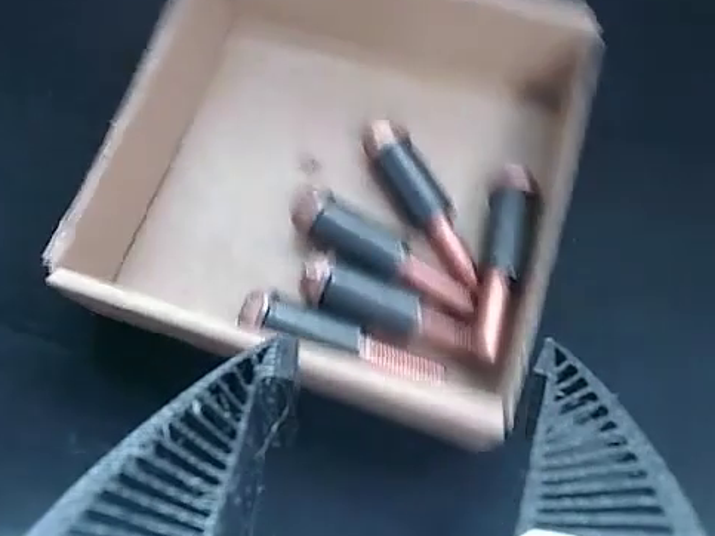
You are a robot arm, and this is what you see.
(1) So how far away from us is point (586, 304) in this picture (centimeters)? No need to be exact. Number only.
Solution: 26
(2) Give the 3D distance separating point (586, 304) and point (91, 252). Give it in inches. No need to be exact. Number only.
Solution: 7
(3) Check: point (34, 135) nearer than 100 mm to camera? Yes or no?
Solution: No
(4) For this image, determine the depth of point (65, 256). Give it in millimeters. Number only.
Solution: 229
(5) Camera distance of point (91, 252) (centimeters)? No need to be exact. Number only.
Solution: 24
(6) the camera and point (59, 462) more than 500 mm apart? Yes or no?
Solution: No
